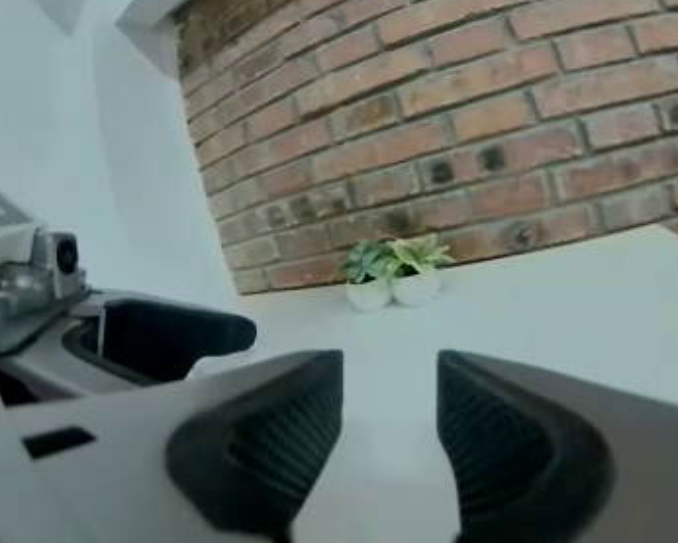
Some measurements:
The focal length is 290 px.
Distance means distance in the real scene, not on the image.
how far between pixel (326, 30) and pixel (618, 132)
Round it.
48 centimeters
Next: pixel (341, 59) or pixel (618, 132), which is closer to the camera?
pixel (618, 132)
distance from pixel (637, 373) to pixel (406, 402)? Round it.
17 centimeters
Range to pixel (406, 402)? Round it.
22 centimeters
Guess how far pixel (326, 30) is from the lens. Round it.
39 centimeters
